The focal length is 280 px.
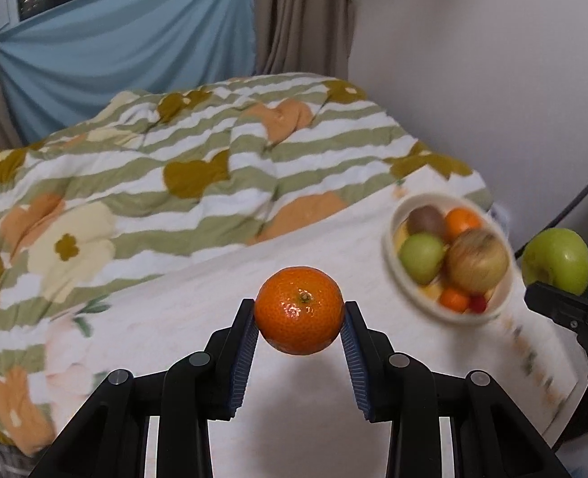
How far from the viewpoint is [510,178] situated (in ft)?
2.170

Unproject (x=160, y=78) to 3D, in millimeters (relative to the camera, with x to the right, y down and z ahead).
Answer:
(-658, -785, 1082)

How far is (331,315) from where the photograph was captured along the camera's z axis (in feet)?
0.330

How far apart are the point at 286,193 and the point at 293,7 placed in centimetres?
96.6

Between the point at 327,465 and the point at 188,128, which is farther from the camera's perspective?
the point at 188,128

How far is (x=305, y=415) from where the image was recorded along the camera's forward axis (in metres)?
0.226

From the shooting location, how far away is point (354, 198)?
0.584m

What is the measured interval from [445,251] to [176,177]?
1.918 feet

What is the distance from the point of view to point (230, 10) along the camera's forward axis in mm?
966

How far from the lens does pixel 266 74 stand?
1.218 m

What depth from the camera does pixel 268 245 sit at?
0.353 metres

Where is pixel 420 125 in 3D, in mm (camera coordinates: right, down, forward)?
(498, -449, 949)

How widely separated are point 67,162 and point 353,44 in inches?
50.43

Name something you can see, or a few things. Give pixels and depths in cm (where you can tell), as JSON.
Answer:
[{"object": "green apple", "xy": [555, 261]}, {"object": "white bed sheet", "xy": [302, 411], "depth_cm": 22.8}, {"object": "orange mandarin", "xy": [300, 310], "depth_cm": 9.6}, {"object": "white bowl", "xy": [501, 294], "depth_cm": 28.0}]

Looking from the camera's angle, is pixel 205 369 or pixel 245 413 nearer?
pixel 205 369

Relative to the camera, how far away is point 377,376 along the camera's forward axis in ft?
0.237

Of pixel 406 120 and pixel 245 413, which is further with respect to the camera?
pixel 406 120

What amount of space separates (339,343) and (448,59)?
37.74 inches
